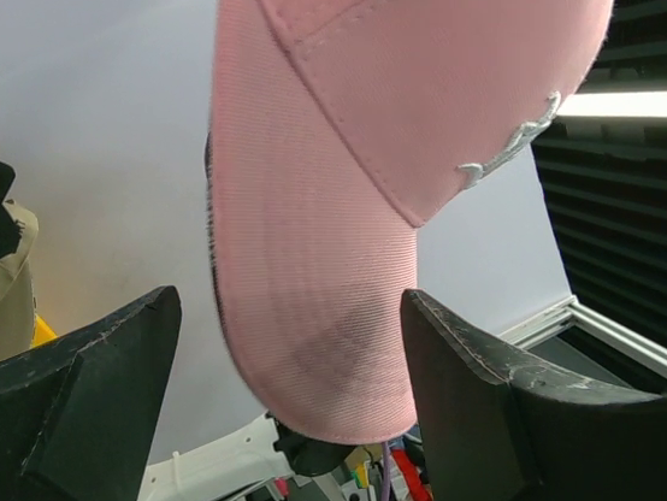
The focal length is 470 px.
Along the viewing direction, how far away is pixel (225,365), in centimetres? around 87.3 centimetres
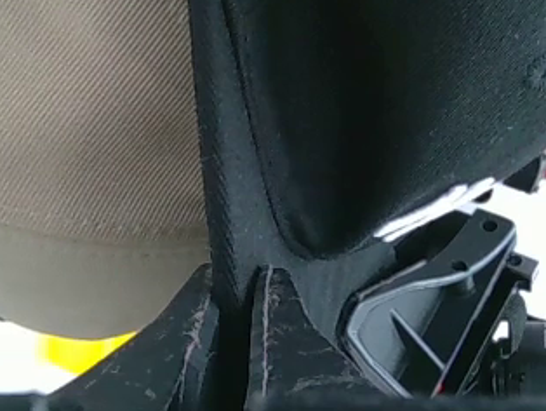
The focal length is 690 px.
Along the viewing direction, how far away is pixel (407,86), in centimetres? around 13.1 centimetres
